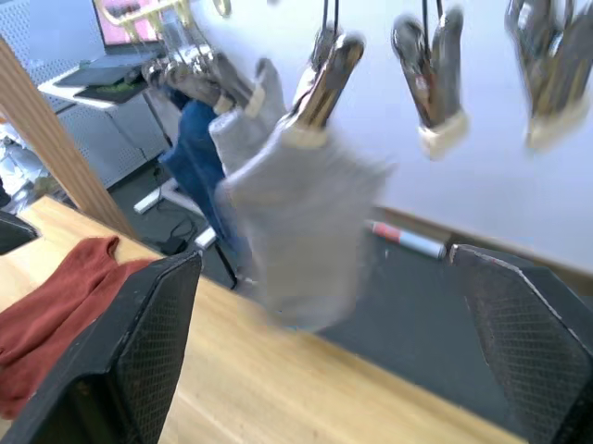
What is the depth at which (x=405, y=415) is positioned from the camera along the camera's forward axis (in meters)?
0.26

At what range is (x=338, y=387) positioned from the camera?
286 millimetres

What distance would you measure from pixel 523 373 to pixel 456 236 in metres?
1.17

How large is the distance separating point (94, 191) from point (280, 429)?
42.1 cm

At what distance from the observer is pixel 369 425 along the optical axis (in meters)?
0.26

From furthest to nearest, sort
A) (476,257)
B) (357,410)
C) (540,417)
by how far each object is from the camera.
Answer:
(357,410) → (476,257) → (540,417)

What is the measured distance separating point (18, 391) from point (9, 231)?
213 millimetres

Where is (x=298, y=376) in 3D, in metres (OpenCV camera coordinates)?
(0.002, 0.129, 0.298)

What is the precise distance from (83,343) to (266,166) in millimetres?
125

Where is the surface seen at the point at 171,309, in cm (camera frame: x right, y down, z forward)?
(-2.8, 2.0, 8.0)

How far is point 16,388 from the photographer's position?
312 millimetres

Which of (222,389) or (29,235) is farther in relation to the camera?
(222,389)

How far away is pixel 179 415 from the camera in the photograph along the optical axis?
0.29 meters

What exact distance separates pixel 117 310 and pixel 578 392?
82mm

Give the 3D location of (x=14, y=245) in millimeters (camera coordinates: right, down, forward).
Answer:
(-147, 13, 186)

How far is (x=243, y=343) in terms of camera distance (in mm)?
327

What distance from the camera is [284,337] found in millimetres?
323

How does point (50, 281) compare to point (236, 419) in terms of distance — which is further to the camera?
point (50, 281)

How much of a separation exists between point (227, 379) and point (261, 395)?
0.112 ft

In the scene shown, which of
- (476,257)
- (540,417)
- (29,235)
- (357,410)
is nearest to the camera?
(540,417)

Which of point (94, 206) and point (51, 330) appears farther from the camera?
point (94, 206)

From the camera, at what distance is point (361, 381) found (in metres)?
0.29

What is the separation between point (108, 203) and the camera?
0.54m
